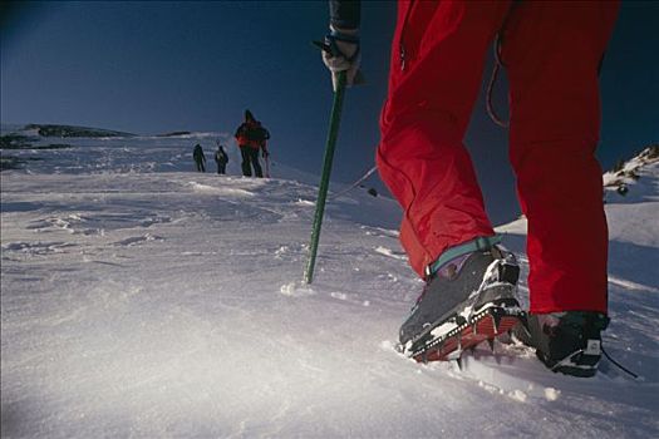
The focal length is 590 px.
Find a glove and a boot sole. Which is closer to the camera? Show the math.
Glove: at (343, 55), depth ≈ 164.0 cm
Boot sole: at (470, 331), depth ≈ 119.6 cm
Compare the depths: 119.6 < 164.0
Answer: boot sole
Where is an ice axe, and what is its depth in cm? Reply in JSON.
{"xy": [324, 174], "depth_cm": 179.1}
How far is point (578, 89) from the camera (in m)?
1.370
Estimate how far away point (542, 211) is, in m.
1.359
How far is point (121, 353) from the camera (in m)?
1.122
